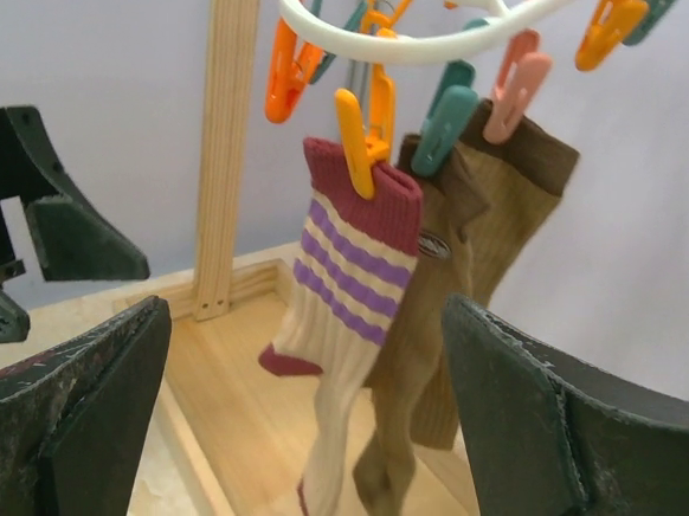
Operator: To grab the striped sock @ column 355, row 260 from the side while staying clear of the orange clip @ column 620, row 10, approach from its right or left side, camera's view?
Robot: left
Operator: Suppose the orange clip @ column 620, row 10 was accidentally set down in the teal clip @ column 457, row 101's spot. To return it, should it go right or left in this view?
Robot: right
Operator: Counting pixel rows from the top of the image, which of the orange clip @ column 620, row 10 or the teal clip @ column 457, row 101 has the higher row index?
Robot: the teal clip
